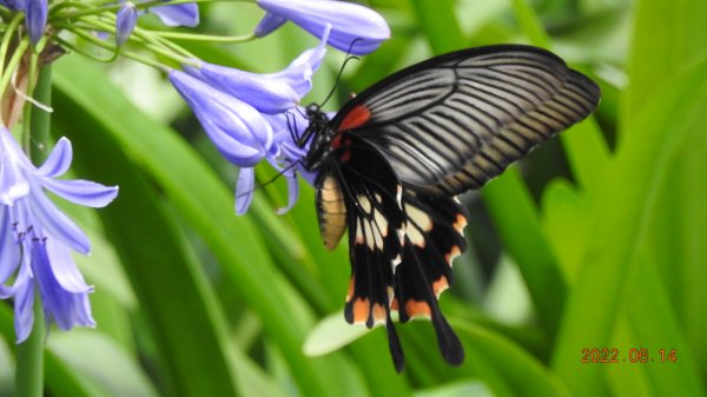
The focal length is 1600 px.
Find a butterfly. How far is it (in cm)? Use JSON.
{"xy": [427, 170], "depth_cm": 46.8}
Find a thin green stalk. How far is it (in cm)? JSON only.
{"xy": [203, 37], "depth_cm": 41.4}
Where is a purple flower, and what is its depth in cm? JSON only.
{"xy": [266, 84], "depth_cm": 39.4}
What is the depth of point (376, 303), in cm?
48.2
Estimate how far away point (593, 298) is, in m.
0.615
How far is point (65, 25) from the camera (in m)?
0.393
